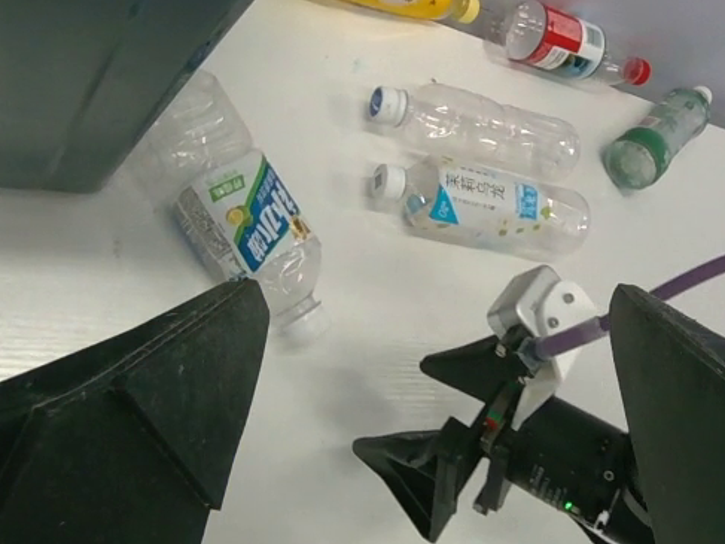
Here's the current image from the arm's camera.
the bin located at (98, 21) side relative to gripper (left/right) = left
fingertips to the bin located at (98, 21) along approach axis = 11.0 cm
